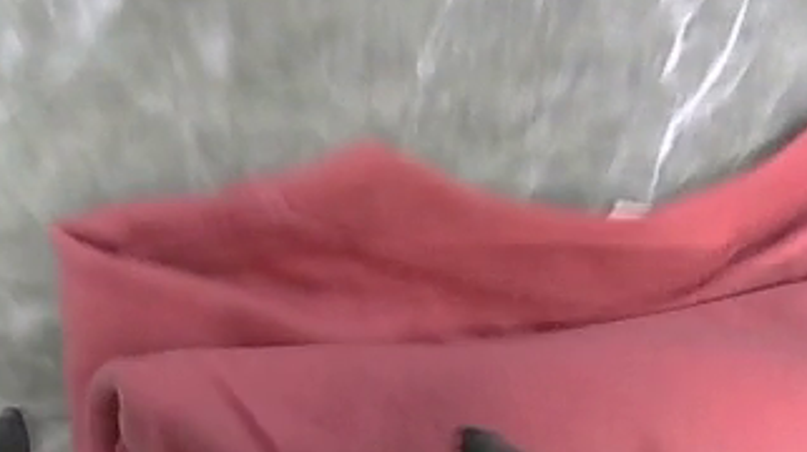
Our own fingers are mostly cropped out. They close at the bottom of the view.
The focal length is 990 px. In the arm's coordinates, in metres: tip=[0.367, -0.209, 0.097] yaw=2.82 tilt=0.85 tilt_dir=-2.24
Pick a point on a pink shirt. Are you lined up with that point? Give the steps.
Pink shirt: at (534, 400)
Where the gripper would land if lowered straight down: (151, 389)
Error right in the image ≈ 0.089 m
Error up in the image ≈ -0.005 m
Image right, in the arm's axes = (cos(yaw), sin(yaw)) = (cos(2.82), sin(2.82)) = (-0.949, 0.316)
Image up, in the arm's axes = (-sin(yaw), cos(yaw)) = (-0.316, -0.949)
Move = error right · image right + error up · image up = 0.089 · (-0.949, 0.316) + (-0.005) · (-0.316, -0.949) = (-0.083, 0.033) m
New position = tip + move = (0.367, -0.209) + (-0.083, 0.033) = (0.284, -0.176) m
Distance to move = √((-0.083)² + 0.033²) = 0.089 m
Lined up (within 0.02 m)? 0.089 ≥ 0.02, so no
